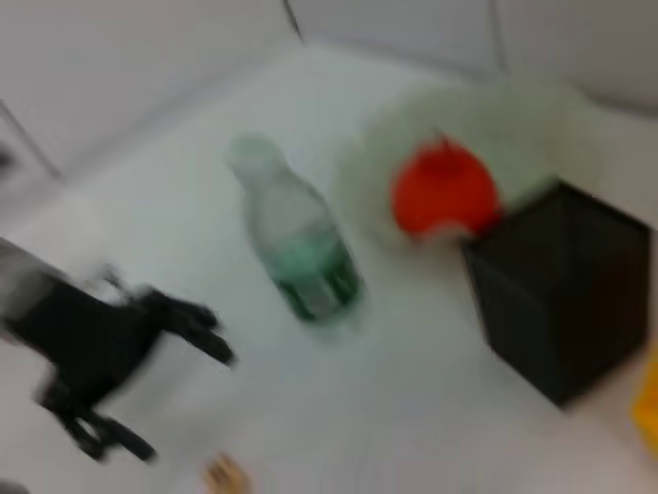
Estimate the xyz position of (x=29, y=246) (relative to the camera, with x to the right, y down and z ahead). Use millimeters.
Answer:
(-342, -2, 702)

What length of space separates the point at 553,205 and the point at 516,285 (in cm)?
6.3

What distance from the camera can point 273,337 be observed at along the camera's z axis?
488mm

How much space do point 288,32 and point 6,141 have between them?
40.1cm

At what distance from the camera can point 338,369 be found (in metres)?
0.45

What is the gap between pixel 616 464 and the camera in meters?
0.34

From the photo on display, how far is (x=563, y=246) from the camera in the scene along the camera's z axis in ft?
1.09

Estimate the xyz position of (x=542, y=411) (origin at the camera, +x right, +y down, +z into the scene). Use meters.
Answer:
(0.124, 0.098, 0.377)

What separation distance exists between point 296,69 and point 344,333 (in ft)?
1.48

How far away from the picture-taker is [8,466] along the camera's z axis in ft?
1.58

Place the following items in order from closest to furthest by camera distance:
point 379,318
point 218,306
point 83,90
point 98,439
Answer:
point 98,439, point 379,318, point 218,306, point 83,90

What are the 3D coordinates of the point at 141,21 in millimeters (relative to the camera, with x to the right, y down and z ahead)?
(-255, -298, 825)

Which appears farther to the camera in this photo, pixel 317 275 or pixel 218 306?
pixel 218 306

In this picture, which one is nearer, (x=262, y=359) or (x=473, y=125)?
(x=262, y=359)

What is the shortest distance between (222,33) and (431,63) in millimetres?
343

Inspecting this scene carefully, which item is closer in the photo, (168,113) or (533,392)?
(533,392)

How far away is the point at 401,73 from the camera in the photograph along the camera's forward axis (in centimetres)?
70.6

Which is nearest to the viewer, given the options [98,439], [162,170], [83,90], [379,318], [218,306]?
[98,439]

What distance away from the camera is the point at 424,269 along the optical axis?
0.49 m

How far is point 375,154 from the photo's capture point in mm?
559

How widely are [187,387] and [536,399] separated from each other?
0.840ft

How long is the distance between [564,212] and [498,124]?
0.24 metres

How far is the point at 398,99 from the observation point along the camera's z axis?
0.67m
